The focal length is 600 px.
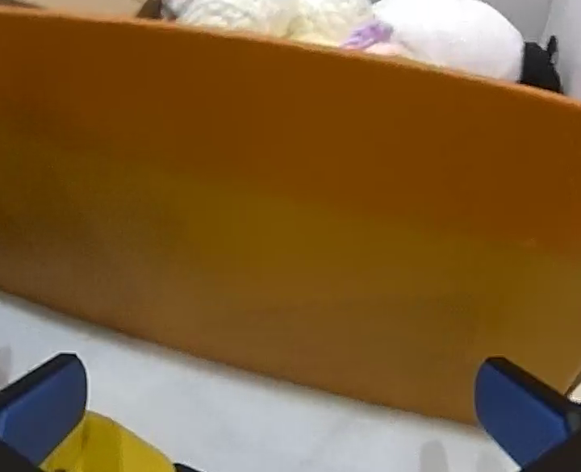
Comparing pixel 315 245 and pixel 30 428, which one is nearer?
pixel 30 428

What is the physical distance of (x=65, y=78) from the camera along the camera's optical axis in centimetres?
14.3

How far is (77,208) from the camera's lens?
174 mm

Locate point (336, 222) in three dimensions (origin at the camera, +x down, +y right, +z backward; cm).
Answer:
(-0.3, 1.1, -14.9)

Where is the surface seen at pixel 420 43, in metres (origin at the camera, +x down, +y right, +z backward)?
(-0.081, 0.055, -0.249)

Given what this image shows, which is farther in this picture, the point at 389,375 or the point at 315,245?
the point at 389,375

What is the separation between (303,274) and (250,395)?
0.191ft

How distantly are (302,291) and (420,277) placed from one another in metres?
0.034

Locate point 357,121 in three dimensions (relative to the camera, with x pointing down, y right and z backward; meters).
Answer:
(-0.024, 0.014, -0.129)

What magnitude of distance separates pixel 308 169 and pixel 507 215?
0.047 m

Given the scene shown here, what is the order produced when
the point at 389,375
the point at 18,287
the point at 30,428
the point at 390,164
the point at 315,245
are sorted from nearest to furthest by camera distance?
the point at 30,428 → the point at 390,164 → the point at 315,245 → the point at 389,375 → the point at 18,287

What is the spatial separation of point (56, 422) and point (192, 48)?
3.24 inches

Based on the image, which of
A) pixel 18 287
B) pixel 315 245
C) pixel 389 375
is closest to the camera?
pixel 315 245

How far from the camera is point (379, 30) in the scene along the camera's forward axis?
16.6 centimetres

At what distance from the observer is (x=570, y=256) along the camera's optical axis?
13.6cm

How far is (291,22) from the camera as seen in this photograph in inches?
6.98

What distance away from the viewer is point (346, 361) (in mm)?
186

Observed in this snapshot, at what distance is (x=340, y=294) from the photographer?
166 mm

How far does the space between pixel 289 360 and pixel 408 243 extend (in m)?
0.067

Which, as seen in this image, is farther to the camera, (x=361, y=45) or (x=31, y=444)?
(x=361, y=45)

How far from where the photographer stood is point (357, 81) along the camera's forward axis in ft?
0.402

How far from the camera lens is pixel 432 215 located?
0.139 m

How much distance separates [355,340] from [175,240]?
0.059 metres
